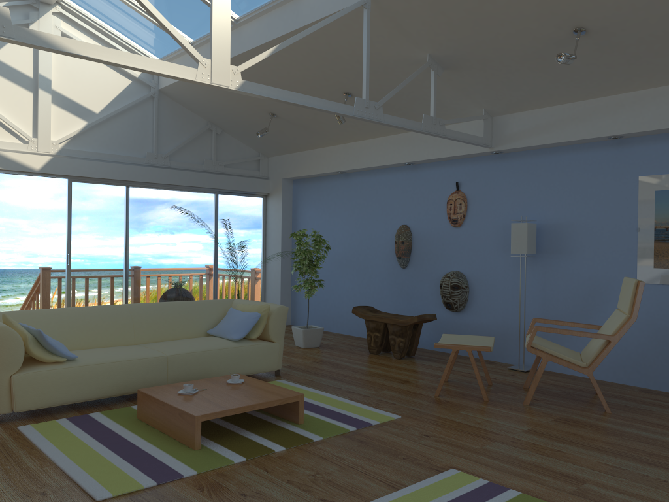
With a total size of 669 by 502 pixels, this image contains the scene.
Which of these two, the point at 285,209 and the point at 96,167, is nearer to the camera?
the point at 96,167

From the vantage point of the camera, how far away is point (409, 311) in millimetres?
7044

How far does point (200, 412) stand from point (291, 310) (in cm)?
540

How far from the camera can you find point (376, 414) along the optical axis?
13.5ft

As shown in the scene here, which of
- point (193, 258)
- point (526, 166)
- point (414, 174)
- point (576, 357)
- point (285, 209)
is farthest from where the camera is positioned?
point (285, 209)

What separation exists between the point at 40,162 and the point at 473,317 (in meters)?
5.24

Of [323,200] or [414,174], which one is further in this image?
[323,200]

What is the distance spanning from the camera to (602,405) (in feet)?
14.6

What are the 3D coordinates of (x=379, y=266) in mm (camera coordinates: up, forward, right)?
(-197, 7428, 574)

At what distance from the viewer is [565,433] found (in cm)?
376

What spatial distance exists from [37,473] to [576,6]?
4575mm

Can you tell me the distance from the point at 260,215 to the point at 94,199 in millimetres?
2520

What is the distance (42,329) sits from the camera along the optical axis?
178 inches

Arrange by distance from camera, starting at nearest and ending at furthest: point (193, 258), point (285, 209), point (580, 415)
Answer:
point (580, 415), point (193, 258), point (285, 209)

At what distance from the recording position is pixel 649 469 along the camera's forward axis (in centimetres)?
316

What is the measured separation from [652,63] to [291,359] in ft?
13.9

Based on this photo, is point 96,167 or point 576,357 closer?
point 576,357

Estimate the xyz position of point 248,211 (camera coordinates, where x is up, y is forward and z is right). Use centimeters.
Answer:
(60, 877, -130)

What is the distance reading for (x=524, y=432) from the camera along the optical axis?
3774 mm

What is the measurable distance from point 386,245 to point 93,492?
509 cm

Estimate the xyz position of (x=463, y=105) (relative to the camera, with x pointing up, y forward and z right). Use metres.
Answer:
(1.48, 5.92, 1.32)

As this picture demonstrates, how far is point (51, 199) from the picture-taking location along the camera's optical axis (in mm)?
12825

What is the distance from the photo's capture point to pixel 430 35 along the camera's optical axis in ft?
16.5
